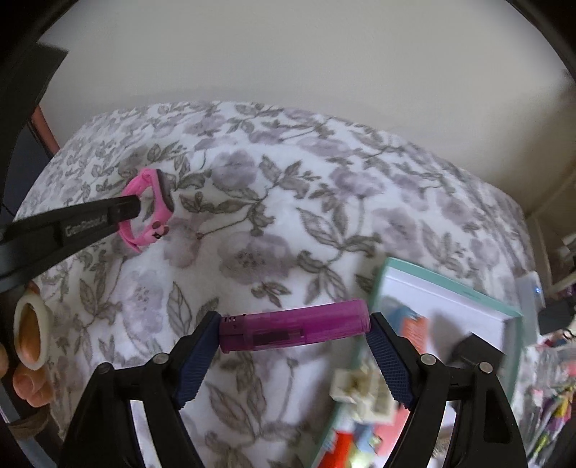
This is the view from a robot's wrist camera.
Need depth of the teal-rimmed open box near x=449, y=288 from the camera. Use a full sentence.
From the lens, the teal-rimmed open box near x=449, y=288 is about 18.3 centimetres away.
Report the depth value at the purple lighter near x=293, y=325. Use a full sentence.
The purple lighter near x=293, y=325 appears at a camera distance of 10.8 centimetres.
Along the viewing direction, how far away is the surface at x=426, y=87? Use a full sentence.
The camera is separated from the surface at x=426, y=87 by 23.0 centimetres.
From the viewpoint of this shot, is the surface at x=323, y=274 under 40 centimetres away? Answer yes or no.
yes
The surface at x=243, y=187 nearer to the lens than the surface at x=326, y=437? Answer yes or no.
no
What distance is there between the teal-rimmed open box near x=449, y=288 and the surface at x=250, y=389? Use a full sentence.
A straight line from the teal-rimmed open box near x=449, y=288 to the surface at x=250, y=389 would be 21.3 centimetres long.
